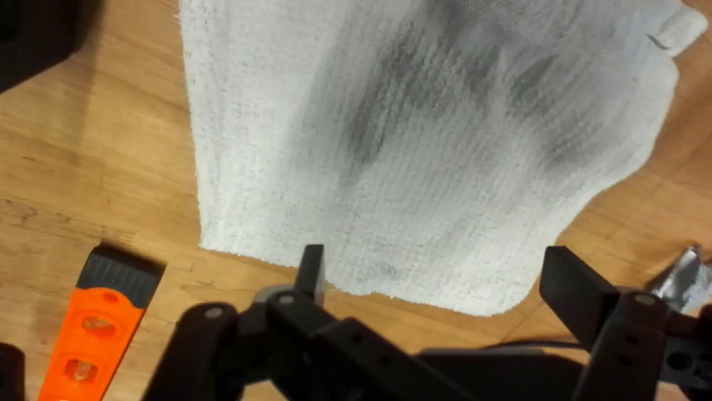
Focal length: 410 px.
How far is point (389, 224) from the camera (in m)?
0.227
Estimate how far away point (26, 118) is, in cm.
19.8
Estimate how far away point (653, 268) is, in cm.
27.1
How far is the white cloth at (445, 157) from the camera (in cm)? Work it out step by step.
Physical span ≈ 22.2 cm
Edge pixels: (196, 157), (647, 157)
Span in the image = 647 − 196 = 451 px
Depth = focal length × physical span ÷ span in the image = 410 × 22.2 ÷ 451 = 20.2 cm
